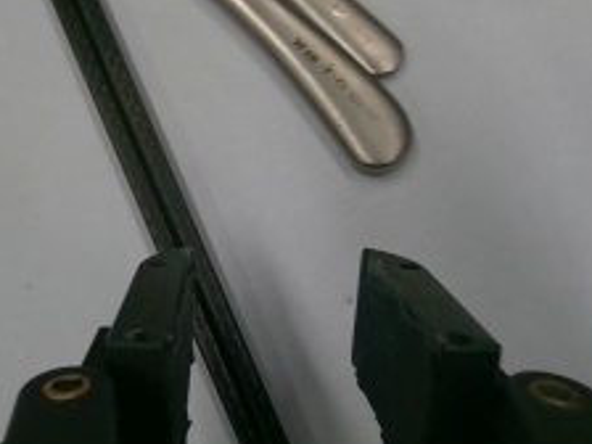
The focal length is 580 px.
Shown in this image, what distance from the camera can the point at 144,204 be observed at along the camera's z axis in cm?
13.6

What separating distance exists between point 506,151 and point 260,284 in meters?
0.067

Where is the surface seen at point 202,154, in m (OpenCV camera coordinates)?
(-0.023, -0.017, 0.141)

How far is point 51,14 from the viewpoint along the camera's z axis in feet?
0.486

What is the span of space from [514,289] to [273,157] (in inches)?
2.49

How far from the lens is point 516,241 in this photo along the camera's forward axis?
140mm

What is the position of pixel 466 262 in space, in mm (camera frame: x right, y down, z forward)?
(39, 10, 138)

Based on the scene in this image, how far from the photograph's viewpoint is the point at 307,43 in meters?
0.148

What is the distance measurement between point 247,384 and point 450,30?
103 mm

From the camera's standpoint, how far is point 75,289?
5.09 inches

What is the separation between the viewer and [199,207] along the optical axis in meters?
0.137

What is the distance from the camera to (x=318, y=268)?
0.444ft

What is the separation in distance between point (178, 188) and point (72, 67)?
0.044 m

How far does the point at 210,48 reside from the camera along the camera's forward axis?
0.489 ft

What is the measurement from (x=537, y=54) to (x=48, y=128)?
0.409 feet

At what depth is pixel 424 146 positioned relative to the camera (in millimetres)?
146

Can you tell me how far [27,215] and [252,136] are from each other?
5.8 cm

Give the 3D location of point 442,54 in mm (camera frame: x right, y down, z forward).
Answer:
(36, -42, 154)
